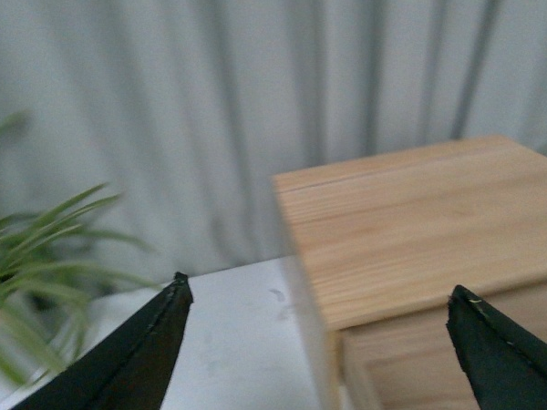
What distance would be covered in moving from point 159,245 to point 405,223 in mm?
398

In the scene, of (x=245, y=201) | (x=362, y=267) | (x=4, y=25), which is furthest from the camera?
(x=245, y=201)

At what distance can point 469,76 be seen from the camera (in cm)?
52.7

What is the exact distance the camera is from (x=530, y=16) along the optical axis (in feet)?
1.630

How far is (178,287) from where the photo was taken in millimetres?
92

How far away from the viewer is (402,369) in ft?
1.079

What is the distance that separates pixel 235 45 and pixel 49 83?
0.230 m

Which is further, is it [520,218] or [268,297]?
[268,297]

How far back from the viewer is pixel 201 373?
19.64 inches

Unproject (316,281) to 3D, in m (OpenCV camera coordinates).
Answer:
(0.038, 0.068, 0.322)

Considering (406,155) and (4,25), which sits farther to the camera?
(406,155)

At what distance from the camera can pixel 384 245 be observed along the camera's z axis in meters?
0.354

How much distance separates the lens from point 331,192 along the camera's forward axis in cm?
45.2

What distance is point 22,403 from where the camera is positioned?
2.36 inches

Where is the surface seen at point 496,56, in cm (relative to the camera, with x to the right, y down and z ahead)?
(32.5, -21.6, 51.9)

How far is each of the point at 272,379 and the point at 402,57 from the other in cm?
46.4

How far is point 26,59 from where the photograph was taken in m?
0.424

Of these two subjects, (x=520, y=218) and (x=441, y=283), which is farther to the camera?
(x=520, y=218)

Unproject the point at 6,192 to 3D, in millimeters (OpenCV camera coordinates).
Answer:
(-371, -17, 509)

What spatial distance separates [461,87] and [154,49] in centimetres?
43.4

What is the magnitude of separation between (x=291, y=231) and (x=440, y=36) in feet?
1.124

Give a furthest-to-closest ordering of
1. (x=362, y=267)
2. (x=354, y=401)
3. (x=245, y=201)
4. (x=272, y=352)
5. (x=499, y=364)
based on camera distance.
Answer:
(x=245, y=201)
(x=272, y=352)
(x=362, y=267)
(x=354, y=401)
(x=499, y=364)

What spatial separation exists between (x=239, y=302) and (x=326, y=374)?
0.299 metres
